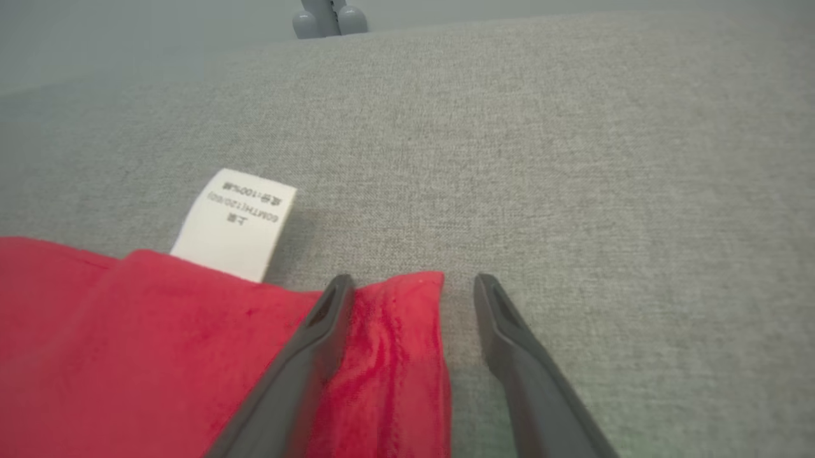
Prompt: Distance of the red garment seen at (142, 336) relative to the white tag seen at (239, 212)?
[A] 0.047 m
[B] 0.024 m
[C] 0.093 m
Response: [A]

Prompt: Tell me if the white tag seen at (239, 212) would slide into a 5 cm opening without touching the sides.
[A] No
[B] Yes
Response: [B]

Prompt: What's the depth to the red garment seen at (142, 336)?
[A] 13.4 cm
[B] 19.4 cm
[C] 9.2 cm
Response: [C]

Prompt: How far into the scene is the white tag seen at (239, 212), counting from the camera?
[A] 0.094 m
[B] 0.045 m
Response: [A]

